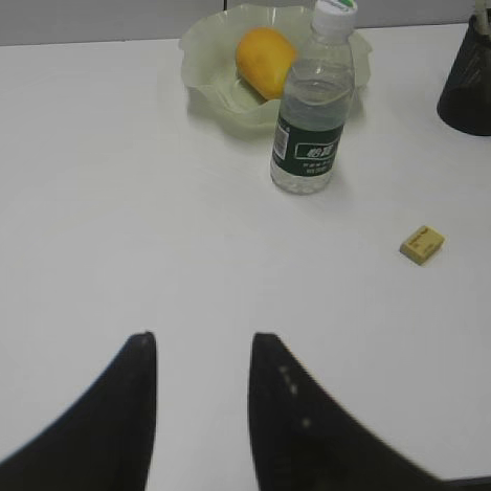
If the end effector should aim straight at the bottle, what in-plane move is needed? Roughly is fine.

right by 4 in; up by 1 in

Which way is the yellow eraser from the fingertips, left or right, and how far? Roughly is fine.

right by 7 in

how far is the bottle in front of gripper along the direction its pointing
Roughly is fine.

approximately 13 in

Along the approach axis only, how far from the fingertips to the yellow eraser? Roughly is fine.

approximately 12 in

